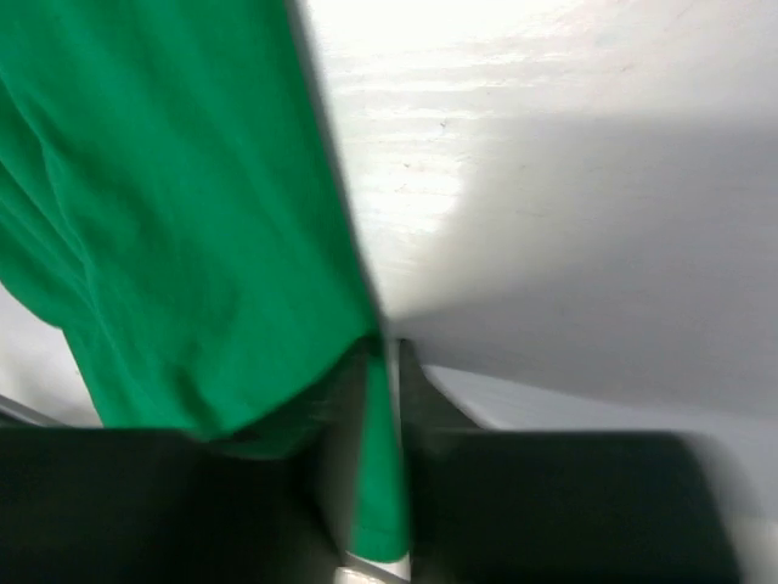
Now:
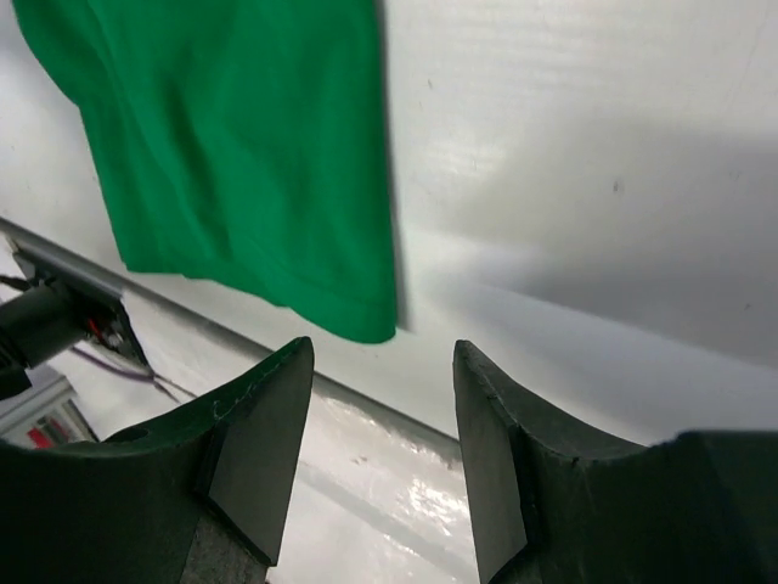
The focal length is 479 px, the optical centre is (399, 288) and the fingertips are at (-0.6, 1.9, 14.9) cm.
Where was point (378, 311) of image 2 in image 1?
[396, 538]
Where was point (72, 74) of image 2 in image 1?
[54, 309]
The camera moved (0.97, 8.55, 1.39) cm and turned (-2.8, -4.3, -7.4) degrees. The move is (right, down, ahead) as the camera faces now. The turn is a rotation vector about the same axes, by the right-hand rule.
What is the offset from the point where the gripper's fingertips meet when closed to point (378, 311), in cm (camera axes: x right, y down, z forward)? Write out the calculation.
Match in image 1: (396, 538)
Lens distortion: small
Without the rotation = (396, 538) rotated by (2.8, 4.3, 7.4) degrees = (402, 509)
Shift in y = 509 − 311 = 198 px
Pixels from centre = 509 − 288 = 221 px
Depth = (focal length × move down − pixels from centre × move ahead) / shift = (479 × 8.55 − 221 × 1.39) / 198 = (4095.45 − 307.19) / 198 = 3788.26 / 198 = 19.1 cm
Right of the camera = (x − centre x) × depth / focal length = (378 − 399) × 19.1 / 479 = -0.8 cm
Down from the camera = (y − centre y) × depth / focal length = (311 − 288) × 19.1 / 479 = 0.9 cm
From the fingertips = (right, down, depth) − fingertips = (-0.8, 0.9, 19.1) − (-0.6, 1.9, 14.9) = (-0.2, -1.0, 4.2) cm
Between the fingers? no
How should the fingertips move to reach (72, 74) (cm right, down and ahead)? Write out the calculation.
Match in image 1: (54, 309)
Lens distortion: small
Without the rotation = (54, 309) rotated by (2.8, 4.3, 7.4) degrees = (107, 245)
Shift in y = 245 − 74 = 171 px
Pixels from centre = 245 − 288 = -43 px
Depth = (focal length × move down − pixels from centre × move ahead) / shift = (479 × 8.55 − (-43) × 1.39) / 171 = (4095.45 − (-59.77)) / 171 = 4155.22 / 171 = 24.3 cm
Right of the camera ≈ -16.9 cm
Down from the camera ≈ -11.0 cm
From the fingertips = (right, down, depth) − fingertips = (-16.9, -11.0, 24.3) − (-0.6, 1.9, 14.9) = (-16.3, -12.9, 9.4) cm
Between the fingers? no
